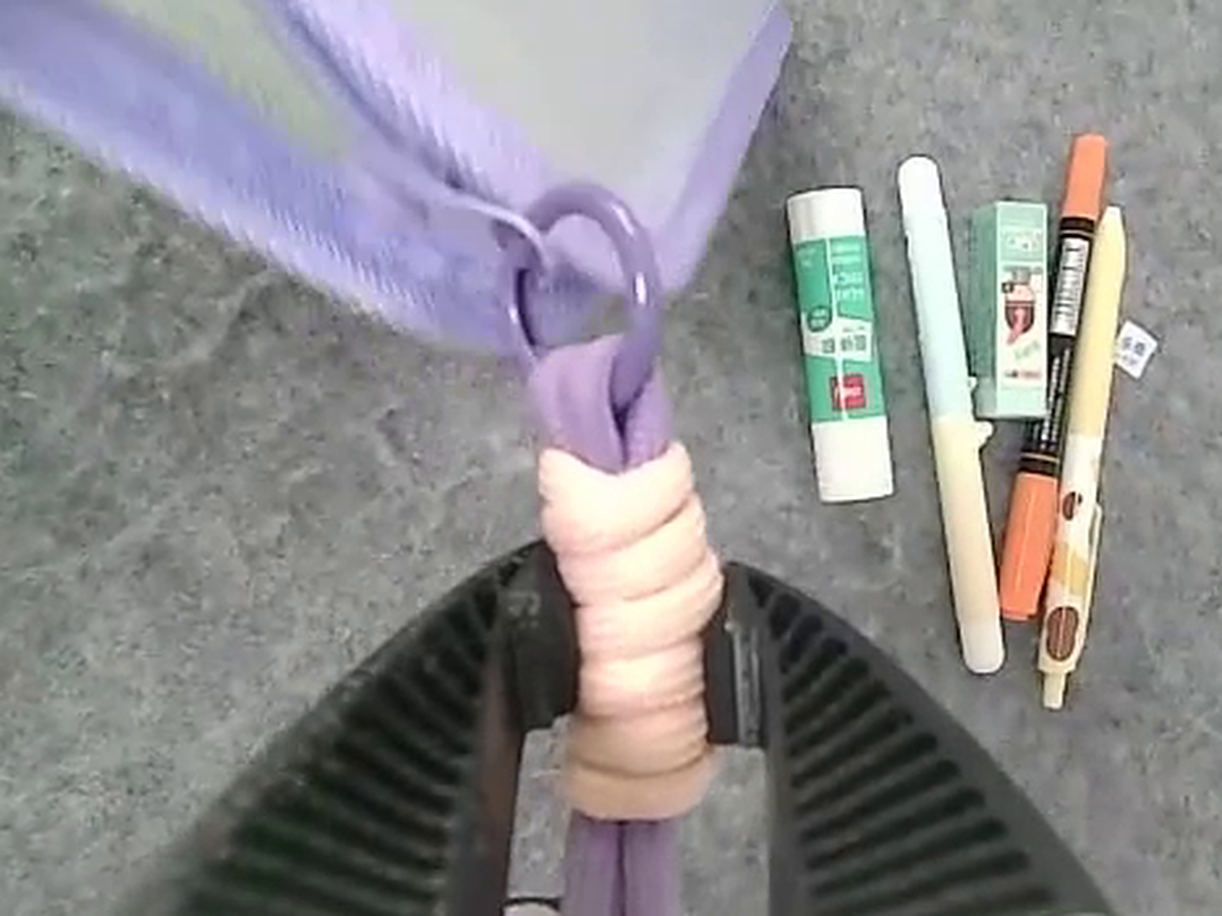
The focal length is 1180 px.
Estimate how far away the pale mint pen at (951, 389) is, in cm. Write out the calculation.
Physical size ≈ 14.2 cm
Opposite edges: (921, 159), (989, 673)
Apparent size = √((989 - 921)² + (673 - 159)²) = 518 px
Depth = focal length · physical size / apparent size = 1180 · 14.2 / 518 = 32.3 cm
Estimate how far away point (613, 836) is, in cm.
12.3
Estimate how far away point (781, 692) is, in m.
0.109
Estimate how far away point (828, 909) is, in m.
0.084
